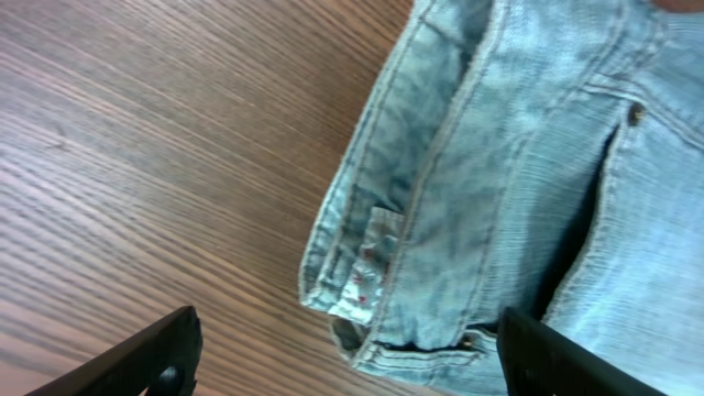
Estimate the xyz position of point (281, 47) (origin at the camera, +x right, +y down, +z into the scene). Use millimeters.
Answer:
(-30, -64, 151)

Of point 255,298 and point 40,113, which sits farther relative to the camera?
point 255,298

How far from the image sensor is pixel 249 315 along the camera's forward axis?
19.7 centimetres

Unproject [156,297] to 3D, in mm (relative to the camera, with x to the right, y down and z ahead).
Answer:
(-102, 51, 185)

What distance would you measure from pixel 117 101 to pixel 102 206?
0.049 meters

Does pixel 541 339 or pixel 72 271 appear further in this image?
pixel 72 271

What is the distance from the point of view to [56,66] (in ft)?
0.459

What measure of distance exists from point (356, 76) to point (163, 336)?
0.126 meters

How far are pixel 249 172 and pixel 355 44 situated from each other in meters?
0.075

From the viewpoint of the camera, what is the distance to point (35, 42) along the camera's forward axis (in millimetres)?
136

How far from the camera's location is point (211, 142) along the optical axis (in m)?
0.160

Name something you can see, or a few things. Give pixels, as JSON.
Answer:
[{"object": "denim shorts", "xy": [494, 165]}]

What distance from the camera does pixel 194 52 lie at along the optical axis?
0.146 metres

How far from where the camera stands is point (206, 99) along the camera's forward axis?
15.3 centimetres

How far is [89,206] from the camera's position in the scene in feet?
0.531

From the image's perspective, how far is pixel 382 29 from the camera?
0.506 ft

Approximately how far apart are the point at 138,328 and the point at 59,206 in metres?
0.075

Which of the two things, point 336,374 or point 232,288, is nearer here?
point 232,288
